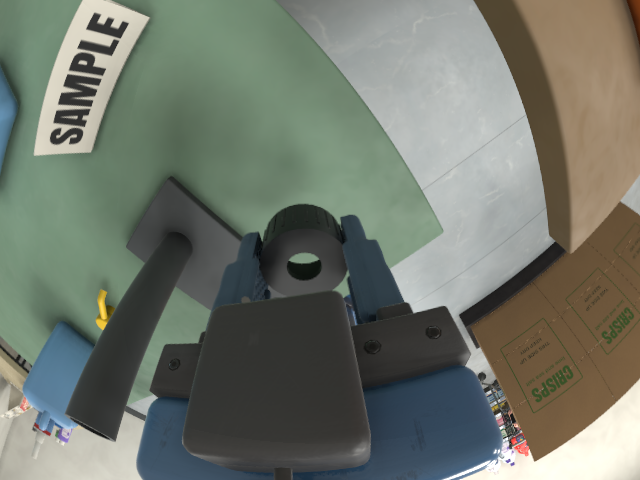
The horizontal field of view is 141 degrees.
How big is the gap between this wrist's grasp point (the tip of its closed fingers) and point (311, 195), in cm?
6.8

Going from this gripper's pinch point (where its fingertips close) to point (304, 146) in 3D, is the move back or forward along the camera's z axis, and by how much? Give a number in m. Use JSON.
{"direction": "forward", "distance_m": 0.034}

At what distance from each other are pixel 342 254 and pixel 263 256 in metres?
0.04

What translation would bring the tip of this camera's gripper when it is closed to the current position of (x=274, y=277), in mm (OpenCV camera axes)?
(-15, 19, -17)

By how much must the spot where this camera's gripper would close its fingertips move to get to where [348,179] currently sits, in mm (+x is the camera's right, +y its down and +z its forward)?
(34, -52, 51)

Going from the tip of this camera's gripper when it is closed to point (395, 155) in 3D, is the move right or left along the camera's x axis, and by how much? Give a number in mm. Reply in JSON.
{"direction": "right", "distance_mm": 72}

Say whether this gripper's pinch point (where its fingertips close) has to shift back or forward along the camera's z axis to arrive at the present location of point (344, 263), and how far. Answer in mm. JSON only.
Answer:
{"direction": "back", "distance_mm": 19}

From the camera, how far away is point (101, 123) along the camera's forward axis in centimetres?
15.6

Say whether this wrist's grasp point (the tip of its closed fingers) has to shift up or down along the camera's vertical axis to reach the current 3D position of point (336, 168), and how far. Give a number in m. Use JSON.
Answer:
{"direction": "up", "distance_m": 0.059}

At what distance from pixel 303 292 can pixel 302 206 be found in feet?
0.16

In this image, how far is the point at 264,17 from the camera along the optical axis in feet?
0.44

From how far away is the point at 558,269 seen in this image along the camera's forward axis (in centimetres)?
115.2

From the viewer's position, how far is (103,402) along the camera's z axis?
80 mm

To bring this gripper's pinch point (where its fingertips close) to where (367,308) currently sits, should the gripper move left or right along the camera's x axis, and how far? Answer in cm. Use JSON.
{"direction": "right", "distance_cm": 2.7}

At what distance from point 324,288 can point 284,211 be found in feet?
0.16

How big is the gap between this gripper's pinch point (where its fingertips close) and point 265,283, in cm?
3.4

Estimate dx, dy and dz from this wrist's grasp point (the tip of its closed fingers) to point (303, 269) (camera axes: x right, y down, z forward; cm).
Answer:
(-0.1, 1.7, 1.0)

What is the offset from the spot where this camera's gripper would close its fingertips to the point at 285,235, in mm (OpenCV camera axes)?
(-7, -4, -31)

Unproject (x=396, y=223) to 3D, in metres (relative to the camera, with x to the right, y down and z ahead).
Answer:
(0.071, -0.015, 0.234)

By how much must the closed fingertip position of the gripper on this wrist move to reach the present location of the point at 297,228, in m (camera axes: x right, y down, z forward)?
(-0.001, -0.007, -0.032)
